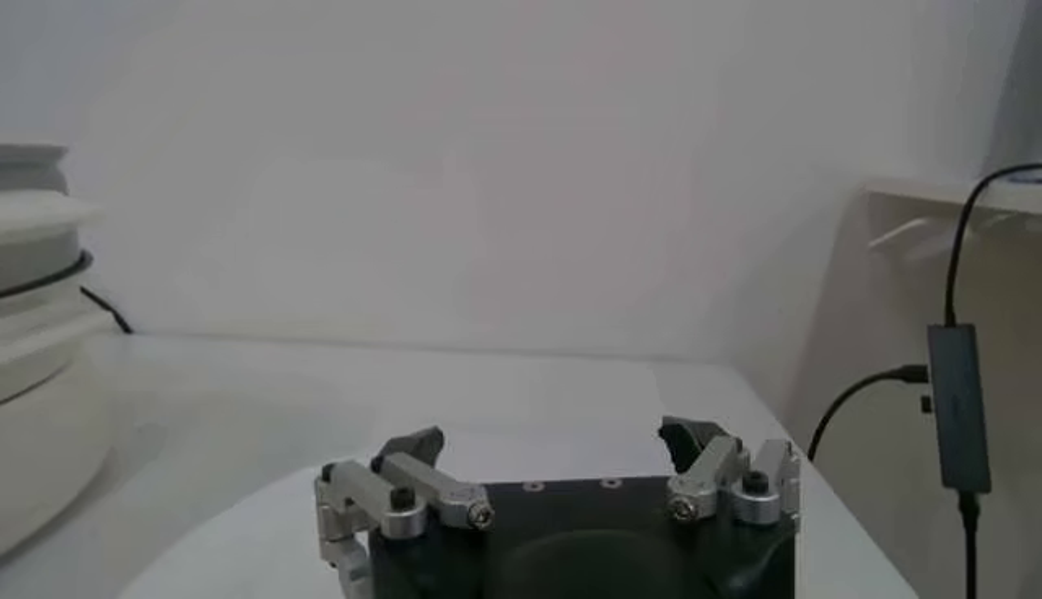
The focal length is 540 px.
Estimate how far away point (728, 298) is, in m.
0.606
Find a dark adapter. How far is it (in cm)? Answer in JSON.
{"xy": [953, 339], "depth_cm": 38.8}
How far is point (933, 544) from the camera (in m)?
0.585
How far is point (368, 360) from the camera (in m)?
0.605
